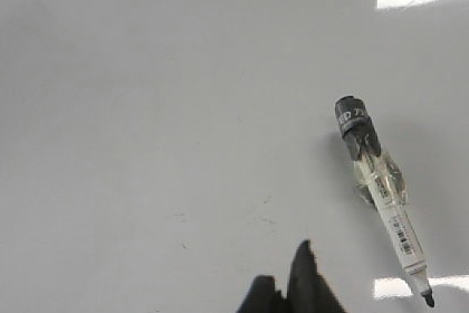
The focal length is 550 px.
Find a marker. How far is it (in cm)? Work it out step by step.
Location: (384, 198)
Opposite edges: (351, 96), (417, 292)
Size in pixels = √((417 - 351)² + (292 - 96)²) = 207 px
Actual size ≈ 12.7 cm
Distance from the camera = focal length · actual size / size in pixels = 550 · 12.7 / 207 = 33.7 cm
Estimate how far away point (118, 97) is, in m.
0.386
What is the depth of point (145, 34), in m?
0.398
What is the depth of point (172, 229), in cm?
35.9
